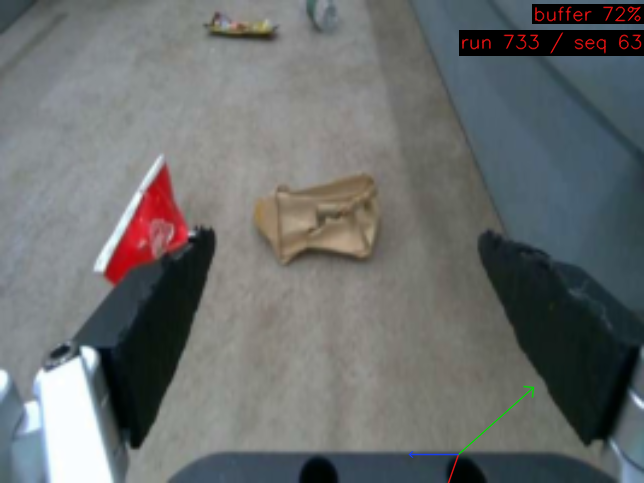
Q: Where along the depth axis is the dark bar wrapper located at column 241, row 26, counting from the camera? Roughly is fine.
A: 0.88 m
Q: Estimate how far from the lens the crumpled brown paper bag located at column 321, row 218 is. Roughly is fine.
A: 0.44 m
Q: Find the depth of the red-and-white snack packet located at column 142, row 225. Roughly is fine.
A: 0.41 m
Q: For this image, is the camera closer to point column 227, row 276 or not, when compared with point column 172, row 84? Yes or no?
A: Yes
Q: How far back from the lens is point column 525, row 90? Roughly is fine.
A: 0.37 m
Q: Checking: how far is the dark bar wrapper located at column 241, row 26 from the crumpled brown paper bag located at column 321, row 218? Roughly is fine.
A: 0.65 m
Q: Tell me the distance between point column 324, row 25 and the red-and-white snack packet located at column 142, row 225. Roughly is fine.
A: 0.63 m
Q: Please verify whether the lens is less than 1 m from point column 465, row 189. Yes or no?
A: Yes
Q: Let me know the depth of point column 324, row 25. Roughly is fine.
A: 0.84 m
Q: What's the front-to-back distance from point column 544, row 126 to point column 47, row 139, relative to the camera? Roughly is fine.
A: 0.32 m
